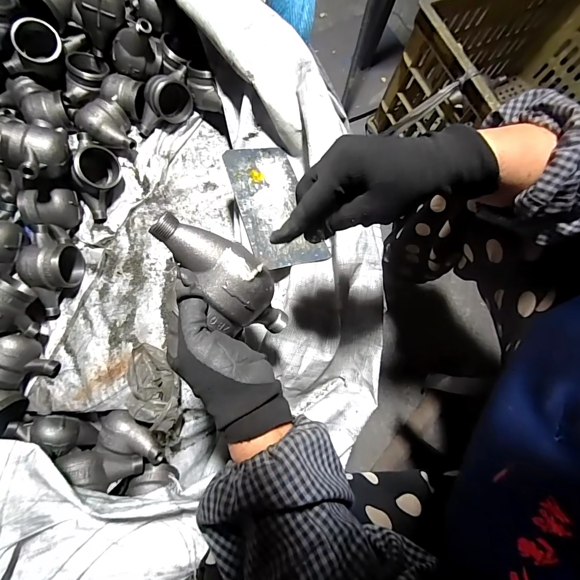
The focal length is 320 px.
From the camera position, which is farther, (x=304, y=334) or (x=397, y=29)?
(x=397, y=29)

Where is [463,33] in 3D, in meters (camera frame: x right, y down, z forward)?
(0.366, -0.545, 0.680)

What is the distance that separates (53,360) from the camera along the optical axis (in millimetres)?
551

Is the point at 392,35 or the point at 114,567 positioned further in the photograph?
the point at 392,35

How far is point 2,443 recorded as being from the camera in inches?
13.48

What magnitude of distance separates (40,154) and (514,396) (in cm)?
68.4

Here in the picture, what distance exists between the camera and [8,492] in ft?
1.11

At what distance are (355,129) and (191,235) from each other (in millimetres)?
773

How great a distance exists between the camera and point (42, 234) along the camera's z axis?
526 mm

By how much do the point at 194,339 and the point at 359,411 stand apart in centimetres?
31.1

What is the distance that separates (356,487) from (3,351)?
54.9 cm

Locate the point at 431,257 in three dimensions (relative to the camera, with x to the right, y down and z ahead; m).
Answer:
(0.201, -0.049, 0.475)

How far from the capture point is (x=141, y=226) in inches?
24.29

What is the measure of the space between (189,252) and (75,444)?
0.52m

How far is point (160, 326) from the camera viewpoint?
587 millimetres

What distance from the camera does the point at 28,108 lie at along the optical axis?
57.0cm

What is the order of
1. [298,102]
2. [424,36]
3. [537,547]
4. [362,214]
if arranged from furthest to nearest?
[424,36] > [298,102] > [362,214] > [537,547]

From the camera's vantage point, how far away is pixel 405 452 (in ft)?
2.15

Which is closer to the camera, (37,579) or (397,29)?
(37,579)

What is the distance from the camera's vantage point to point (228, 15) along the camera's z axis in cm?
51.0

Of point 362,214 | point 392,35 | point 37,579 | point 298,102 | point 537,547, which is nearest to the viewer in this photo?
point 537,547

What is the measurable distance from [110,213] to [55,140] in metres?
0.15

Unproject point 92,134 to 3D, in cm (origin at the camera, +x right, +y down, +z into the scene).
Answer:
(-38.2, -30.1, 57.8)
